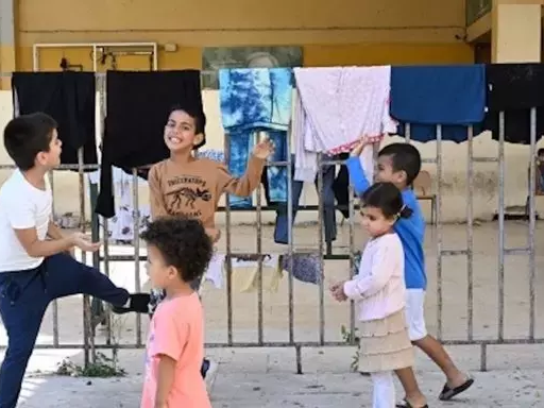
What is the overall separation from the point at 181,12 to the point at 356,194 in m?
14.5

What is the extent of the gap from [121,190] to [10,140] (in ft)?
7.16

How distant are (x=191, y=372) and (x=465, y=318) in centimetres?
461

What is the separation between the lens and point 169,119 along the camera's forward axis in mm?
4709

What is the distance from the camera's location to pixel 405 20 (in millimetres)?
19000

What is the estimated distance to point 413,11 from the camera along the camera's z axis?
19.0 metres

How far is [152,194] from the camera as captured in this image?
454 cm

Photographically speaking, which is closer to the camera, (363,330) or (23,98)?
(363,330)

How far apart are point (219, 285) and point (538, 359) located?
2.20 meters

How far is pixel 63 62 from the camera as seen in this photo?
18955 mm

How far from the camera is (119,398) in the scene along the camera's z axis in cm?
495

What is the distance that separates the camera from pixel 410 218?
450 centimetres

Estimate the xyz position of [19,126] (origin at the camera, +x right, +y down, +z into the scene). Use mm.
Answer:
(-1174, -359, 4068)

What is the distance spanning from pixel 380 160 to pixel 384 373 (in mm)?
1134

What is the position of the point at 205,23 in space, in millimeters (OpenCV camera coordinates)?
(-1445, -3920, 18949)

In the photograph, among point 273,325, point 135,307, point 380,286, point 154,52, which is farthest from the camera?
point 154,52

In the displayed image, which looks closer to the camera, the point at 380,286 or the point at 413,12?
the point at 380,286

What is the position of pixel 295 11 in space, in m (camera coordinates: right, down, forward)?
(0.52, -4.21, 18.98)

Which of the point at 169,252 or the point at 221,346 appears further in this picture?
the point at 221,346

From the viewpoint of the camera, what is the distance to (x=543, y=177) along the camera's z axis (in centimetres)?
1178

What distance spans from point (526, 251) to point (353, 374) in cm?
137

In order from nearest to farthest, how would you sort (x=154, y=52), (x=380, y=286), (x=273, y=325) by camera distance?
(x=380, y=286), (x=273, y=325), (x=154, y=52)

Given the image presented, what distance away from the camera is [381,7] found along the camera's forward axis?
19.0 meters
